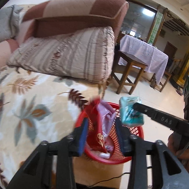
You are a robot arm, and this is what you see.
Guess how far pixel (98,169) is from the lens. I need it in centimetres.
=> Pixel (98,169) sits about 27.0 cm away.
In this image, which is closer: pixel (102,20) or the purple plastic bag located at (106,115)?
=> That's the purple plastic bag located at (106,115).
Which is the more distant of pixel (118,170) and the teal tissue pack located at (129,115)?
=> My answer is pixel (118,170).
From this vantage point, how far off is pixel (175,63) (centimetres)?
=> Approximately 292.9 cm.
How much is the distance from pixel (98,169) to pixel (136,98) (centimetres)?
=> 31.5 cm or so.
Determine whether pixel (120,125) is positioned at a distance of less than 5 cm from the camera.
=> nope
